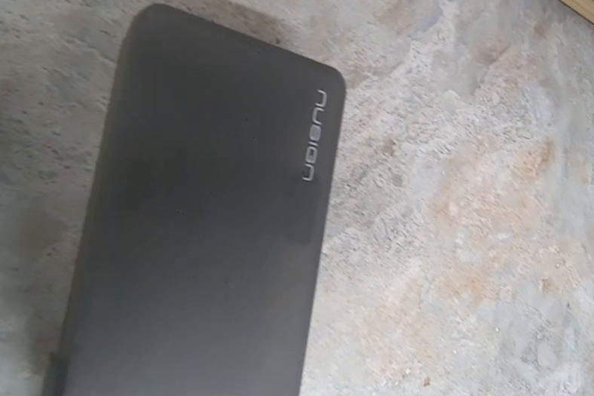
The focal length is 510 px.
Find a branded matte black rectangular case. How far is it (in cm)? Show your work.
Pixel: (183, 349)
Edge pixels: (74, 287), (308, 324)
Apparent size = √((308 - 74)² + (324 - 287)²) = 237 px
Actual size ≈ 6.7 cm
Depth = focal length · actual size / apparent size = 510 · 6.7 / 237 = 14.4 cm
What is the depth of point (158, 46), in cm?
13.5
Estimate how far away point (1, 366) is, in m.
0.13
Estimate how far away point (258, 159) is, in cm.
14.9
